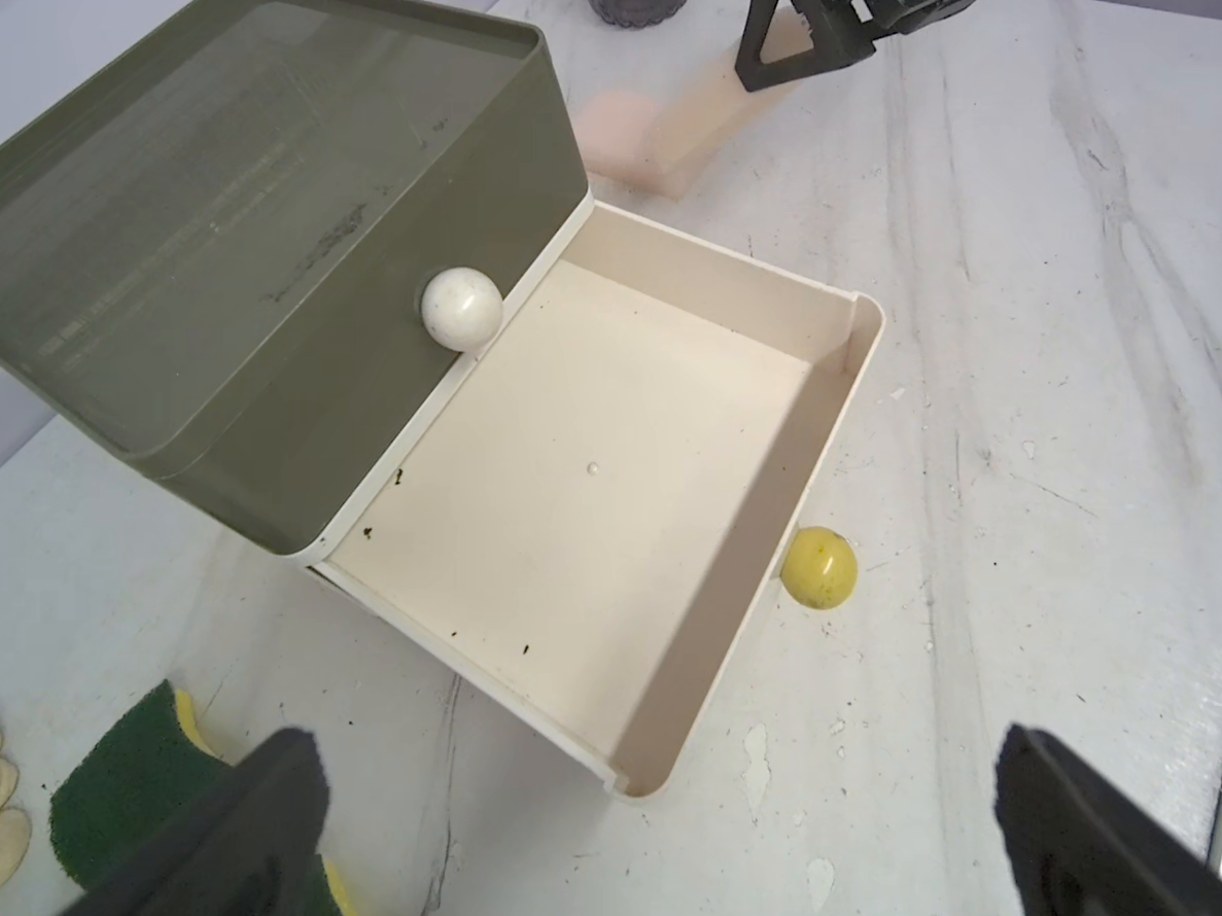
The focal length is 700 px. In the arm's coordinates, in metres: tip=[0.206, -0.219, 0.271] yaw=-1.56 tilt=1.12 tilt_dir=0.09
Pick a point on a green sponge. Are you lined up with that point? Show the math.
Green sponge: pixel (151, 764)
Going straight down, the gripper lands at: (768, 875)
Gap right in the picture ≈ -0.298 m
Gap up in the picture ≈ 0.045 m
Picture right, in the arm's axes = (cos(yaw), sin(yaw)) = (cos(-1.56), sin(-1.56)) = (0.011, -1.000)
Picture up, in the arm's axes = (-sin(yaw), cos(yaw)) = (1.000, 0.011)
Move = gap right × picture right + gap up × picture up = -0.298 × (0.011, -1.000) + 0.045 × (1.000, 0.011) = (0.042, 0.298) m
Goal = tip + move = (0.206, -0.219) + (0.042, 0.298) = (0.248, 0.079) m
Distance to move = √(0.042² + 0.298²) = 0.301 m
Lined up (within 0.02 m)? 0.301 ≥ 0.02, so no
